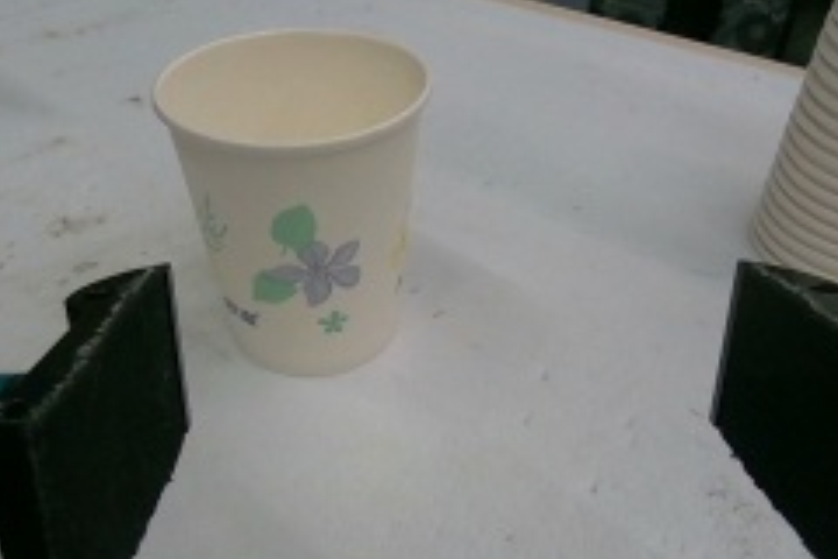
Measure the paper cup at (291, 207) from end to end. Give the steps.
True size ~ 9.8 cm
Edges: (291, 33), (291, 372)
Size in the image = 372 - 33 = 339 px
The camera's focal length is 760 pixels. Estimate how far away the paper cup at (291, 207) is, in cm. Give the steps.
Depth = focal length * true size / size in the image = 760 * 9.8 / 339 = 22.0 cm
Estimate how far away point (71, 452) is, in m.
0.073
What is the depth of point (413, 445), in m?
0.206
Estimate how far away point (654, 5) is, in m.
1.439
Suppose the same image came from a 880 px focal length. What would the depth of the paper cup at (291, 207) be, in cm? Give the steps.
Depth = focal length * true size / size in the image = 880 * 9.8 / 339 = 25.4 cm
